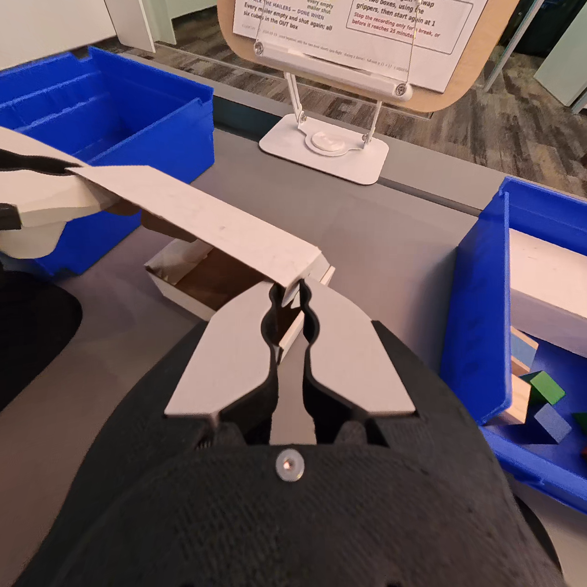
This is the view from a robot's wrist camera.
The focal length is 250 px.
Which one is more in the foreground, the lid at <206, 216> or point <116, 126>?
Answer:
The lid at <206, 216>.
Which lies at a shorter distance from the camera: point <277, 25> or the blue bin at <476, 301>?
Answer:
The blue bin at <476, 301>.
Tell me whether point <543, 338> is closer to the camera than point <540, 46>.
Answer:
Yes.
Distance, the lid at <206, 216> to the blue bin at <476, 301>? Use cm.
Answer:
25.6cm.
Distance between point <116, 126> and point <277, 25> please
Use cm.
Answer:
30.9cm.
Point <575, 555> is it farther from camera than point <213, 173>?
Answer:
No.
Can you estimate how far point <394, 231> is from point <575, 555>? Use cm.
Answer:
35.6cm.
